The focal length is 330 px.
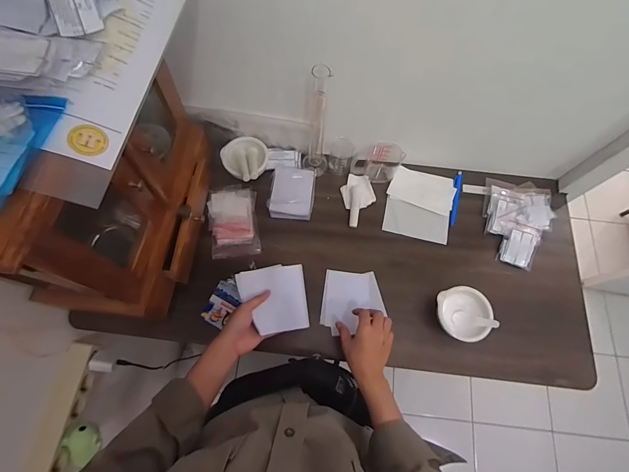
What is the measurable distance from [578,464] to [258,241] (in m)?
1.503

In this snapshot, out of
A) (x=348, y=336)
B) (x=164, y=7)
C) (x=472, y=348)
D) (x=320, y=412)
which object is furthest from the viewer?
(x=472, y=348)

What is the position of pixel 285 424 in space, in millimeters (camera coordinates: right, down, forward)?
(-36, 235, 416)

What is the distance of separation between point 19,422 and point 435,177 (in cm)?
94.4

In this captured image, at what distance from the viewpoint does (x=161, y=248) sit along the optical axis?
58.1 cm

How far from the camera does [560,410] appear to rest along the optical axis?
1.577m

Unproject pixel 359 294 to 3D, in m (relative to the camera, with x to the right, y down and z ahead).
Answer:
(0.091, 0.120, 0.680)

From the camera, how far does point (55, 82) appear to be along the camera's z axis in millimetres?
302

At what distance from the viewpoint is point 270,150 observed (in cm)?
77.0

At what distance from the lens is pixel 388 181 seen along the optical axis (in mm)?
772

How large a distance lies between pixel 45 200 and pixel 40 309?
15.03 inches

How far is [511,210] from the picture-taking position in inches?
28.72

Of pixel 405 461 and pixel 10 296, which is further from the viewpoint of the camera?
pixel 10 296

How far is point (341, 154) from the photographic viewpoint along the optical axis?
0.738 meters

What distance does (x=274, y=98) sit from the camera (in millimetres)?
655

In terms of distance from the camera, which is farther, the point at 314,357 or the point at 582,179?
the point at 582,179

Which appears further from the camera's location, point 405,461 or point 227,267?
point 227,267

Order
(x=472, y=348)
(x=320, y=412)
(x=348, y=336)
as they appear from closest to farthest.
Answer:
(x=320, y=412)
(x=348, y=336)
(x=472, y=348)

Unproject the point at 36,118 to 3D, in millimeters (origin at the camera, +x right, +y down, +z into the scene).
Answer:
(-255, -108, 306)

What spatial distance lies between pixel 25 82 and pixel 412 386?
1451 mm

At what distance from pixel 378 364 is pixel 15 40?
0.585 meters

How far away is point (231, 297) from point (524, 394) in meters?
1.344

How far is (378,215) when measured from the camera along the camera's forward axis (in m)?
0.741
